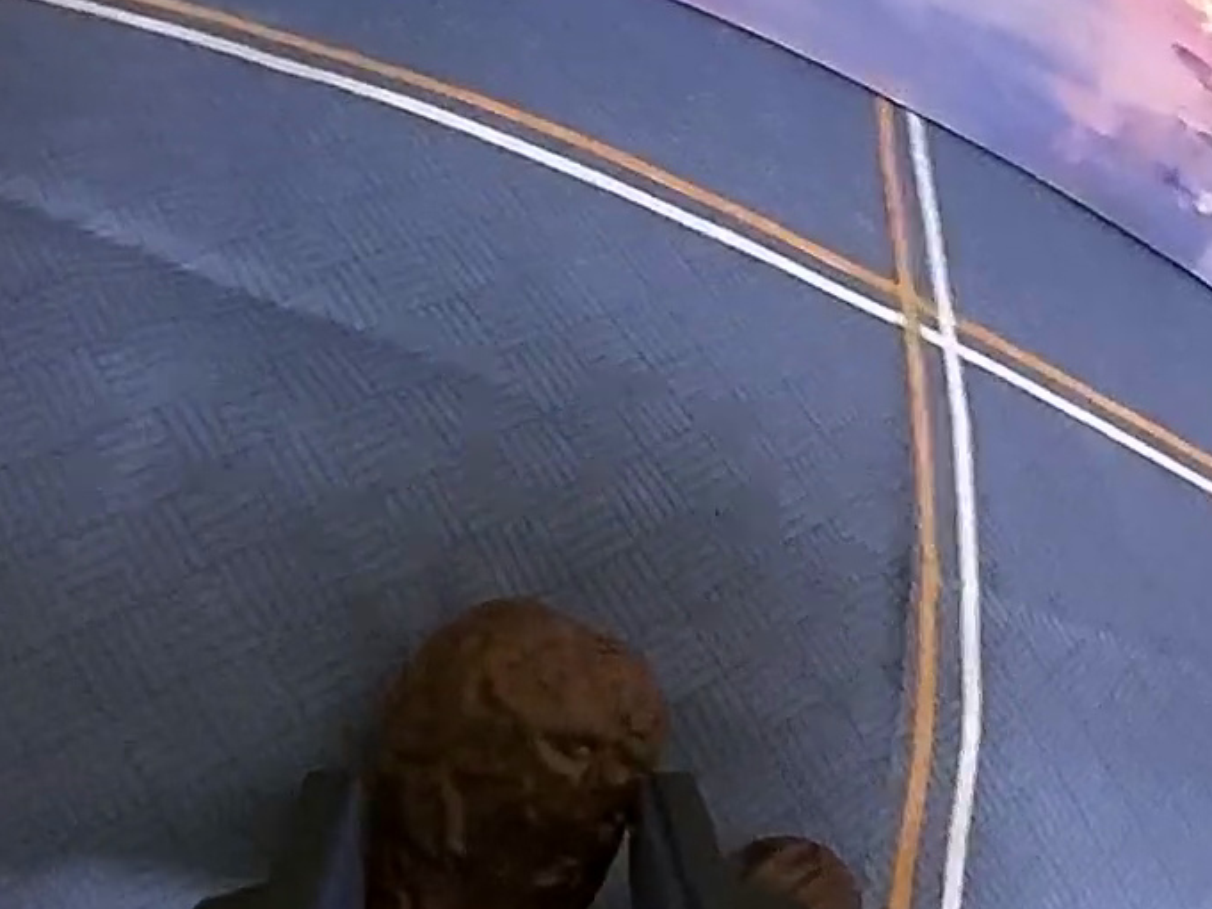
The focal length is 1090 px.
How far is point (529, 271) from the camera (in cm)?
17.0
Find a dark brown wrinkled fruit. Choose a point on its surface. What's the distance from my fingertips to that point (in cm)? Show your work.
Where the fingertips would meet: pixel (480, 797), depth ≈ 13.1 cm
Dark brown wrinkled fruit: pixel (520, 737), depth ≈ 11.5 cm
Ahead = object depth - fingertip depth = 11.5 - 13.1 = -1.6 cm
Right of the fingertips ≈ 0.4 cm
Down from the fingertips ≈ -1.1 cm
Total distance = √(ahead² + right² + down²) = √((-1.6)² + 0.4² + (-1.1)²) = 2.0 cm
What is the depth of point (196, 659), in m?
0.13
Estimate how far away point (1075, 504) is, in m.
0.19
